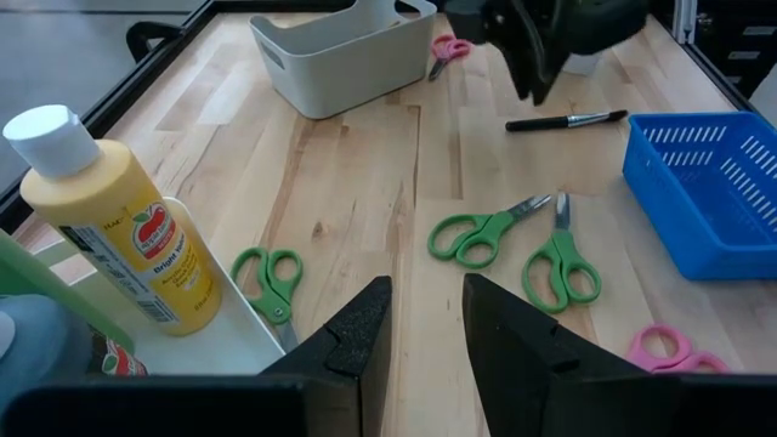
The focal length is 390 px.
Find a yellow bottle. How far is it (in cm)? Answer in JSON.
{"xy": [88, 188], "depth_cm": 18.0}
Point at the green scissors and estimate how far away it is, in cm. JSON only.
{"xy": [556, 250], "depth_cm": 31.4}
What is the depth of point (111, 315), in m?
0.29
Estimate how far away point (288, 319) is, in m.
0.28
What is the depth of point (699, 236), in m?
0.27
